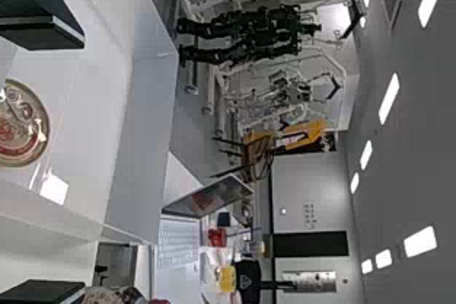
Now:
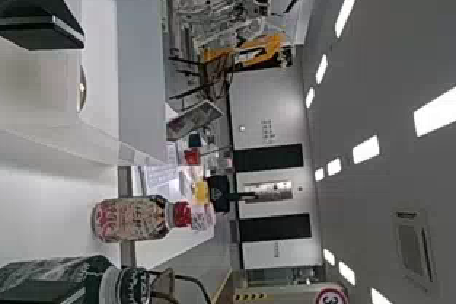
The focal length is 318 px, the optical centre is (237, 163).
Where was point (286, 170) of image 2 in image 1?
[329, 259]
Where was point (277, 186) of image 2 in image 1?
[319, 277]
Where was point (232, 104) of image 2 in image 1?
[274, 185]
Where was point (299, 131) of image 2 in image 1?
[343, 217]
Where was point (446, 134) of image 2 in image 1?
out of view
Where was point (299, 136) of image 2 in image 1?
[343, 222]
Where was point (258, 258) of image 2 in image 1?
out of view
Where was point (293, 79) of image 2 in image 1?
[337, 164]
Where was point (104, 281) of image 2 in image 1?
out of view
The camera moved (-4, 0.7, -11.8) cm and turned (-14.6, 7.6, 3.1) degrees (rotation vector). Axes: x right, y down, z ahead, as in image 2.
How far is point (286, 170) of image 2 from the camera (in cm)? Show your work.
In image 1: (329, 259)
Lens distortion: small
With the camera's turn undone = (329, 259) rotated by (14.6, -7.6, -3.1) degrees = (284, 170)
Shift in x = 284 − 286 = -2 px, too small to triangulate
Depth ≈ 761.2 cm
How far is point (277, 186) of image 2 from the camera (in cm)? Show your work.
In image 1: (319, 277)
Lens distortion: small
With the camera's turn undone = (319, 277) rotated by (14.6, -7.6, -3.1) degrees = (275, 187)
Shift in x = 275 − 277 = -2 px, too small to triangulate
Depth ≈ 755.5 cm
